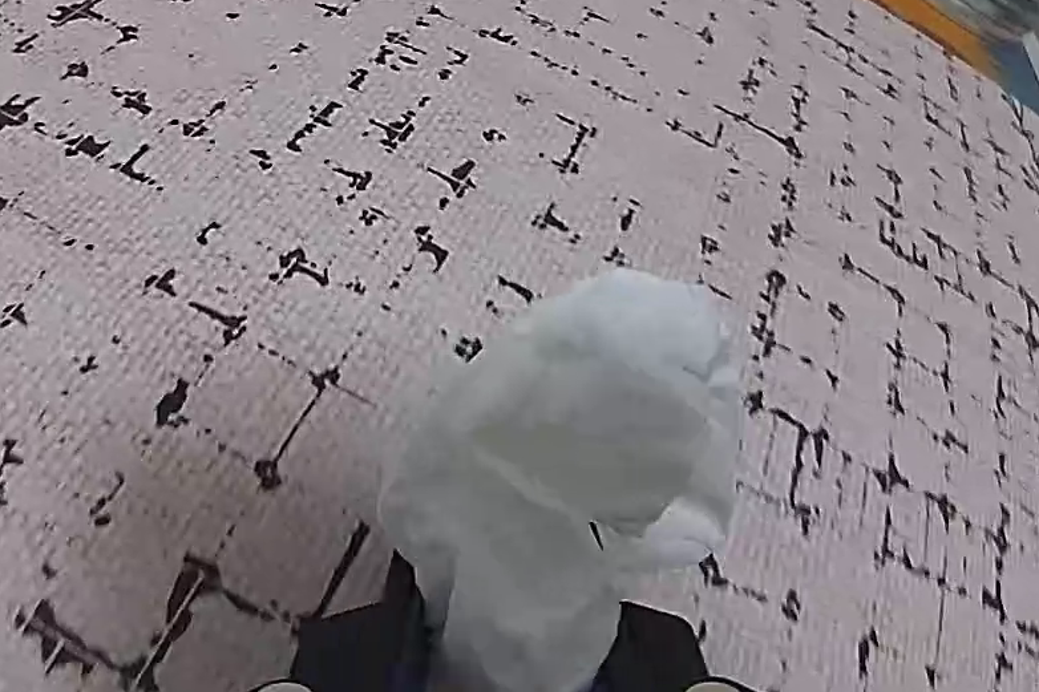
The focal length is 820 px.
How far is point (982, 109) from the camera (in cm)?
33.5
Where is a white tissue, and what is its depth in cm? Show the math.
Location: (569, 468)
Edge pixels: (406, 442), (632, 587)
Size in the image = √((632 − 406)² + (587 − 442)²) = 269 px
Actual size ≈ 3.4 cm
Depth = focal length × actual size / size in the image = 820 × 3.4 / 269 = 10.4 cm
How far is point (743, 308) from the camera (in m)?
0.20
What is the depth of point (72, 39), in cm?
18.6
